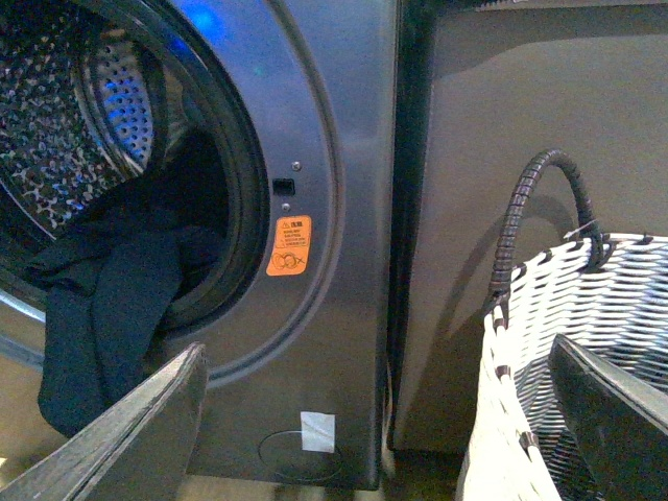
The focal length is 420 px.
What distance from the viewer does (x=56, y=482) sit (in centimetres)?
6.2

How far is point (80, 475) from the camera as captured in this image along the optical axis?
0.207 feet

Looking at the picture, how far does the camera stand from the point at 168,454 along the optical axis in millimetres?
84

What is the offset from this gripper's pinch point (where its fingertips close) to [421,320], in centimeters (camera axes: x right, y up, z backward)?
(8.1, -4.4, -32.4)

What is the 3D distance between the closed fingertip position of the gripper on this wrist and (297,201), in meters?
0.262

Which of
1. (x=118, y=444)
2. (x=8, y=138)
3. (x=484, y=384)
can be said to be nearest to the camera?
(x=118, y=444)

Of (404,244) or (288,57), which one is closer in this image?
(288,57)

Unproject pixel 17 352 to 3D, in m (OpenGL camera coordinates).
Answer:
(-0.386, -0.118, -0.501)

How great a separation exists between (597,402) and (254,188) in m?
0.307

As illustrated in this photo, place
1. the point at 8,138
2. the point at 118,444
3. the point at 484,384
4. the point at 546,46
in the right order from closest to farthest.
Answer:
the point at 118,444, the point at 484,384, the point at 546,46, the point at 8,138

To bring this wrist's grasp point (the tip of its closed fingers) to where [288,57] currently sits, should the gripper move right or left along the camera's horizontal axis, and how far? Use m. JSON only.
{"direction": "left", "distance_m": 0.040}

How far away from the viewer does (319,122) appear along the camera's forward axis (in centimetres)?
31.5

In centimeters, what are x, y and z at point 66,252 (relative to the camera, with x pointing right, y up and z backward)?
(-32.2, 0.4, -49.4)

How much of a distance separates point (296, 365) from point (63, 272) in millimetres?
289

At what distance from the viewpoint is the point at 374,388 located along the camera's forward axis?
1.508 feet

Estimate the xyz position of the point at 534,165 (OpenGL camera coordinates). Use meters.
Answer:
(0.125, 0.056, -0.258)

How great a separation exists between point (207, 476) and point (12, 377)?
0.292 metres

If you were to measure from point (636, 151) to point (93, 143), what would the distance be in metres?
0.847

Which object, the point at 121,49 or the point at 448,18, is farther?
the point at 121,49

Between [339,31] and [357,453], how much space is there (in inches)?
18.71

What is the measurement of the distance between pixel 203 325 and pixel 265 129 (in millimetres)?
226

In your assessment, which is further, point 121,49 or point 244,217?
point 121,49

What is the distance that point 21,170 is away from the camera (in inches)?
25.12

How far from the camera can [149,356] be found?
474mm

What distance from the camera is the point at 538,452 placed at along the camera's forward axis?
0.169m

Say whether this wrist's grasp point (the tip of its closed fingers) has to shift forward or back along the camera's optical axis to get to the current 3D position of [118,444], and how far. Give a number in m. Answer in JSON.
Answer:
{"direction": "back", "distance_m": 0.030}

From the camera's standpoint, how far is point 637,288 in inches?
14.15
